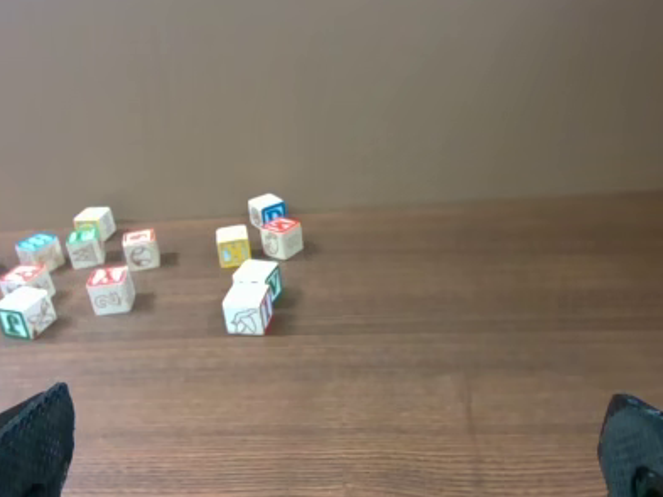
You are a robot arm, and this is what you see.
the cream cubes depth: 0.419 meters
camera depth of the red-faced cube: 0.529 meters
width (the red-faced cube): 0.041 meters
